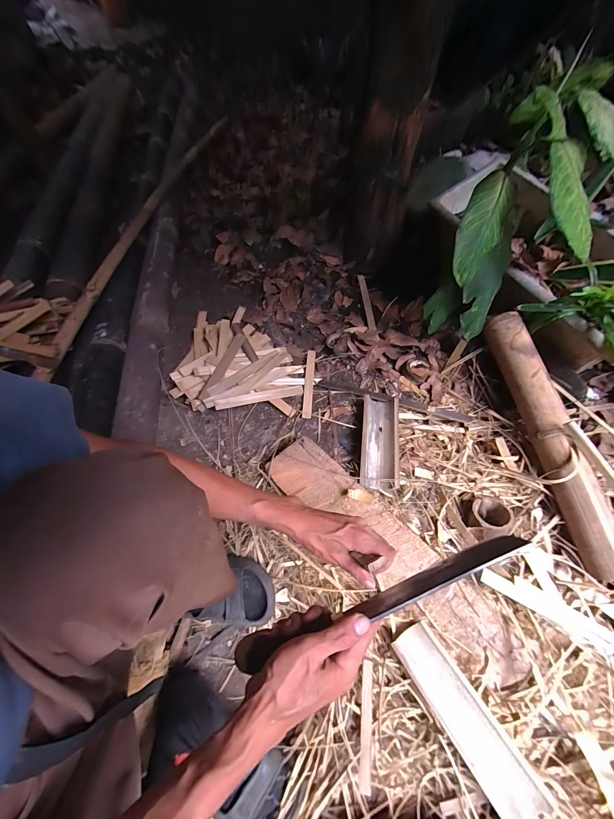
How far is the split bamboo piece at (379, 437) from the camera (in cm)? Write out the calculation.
Edge pixels: (379, 399), (379, 490)
Physical size ≈ 21.2 cm
Size in pixels = 490 - 399 = 91 px
Focal length ≈ 300 px
Distance from the camera = focal length * physical size / size in pixels = 300 * 21.2 / 91 = 69.9 cm
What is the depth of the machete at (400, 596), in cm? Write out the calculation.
Edge pixels: (236, 660), (522, 538)
Physical size ≈ 32.3 cm
Size in pixels = sqrt((522 - 236)^2 + (660 - 538)^2) = 311 px
Distance from the camera = focal length * physical size / size in pixels = 300 * 32.3 / 311 = 31.2 cm
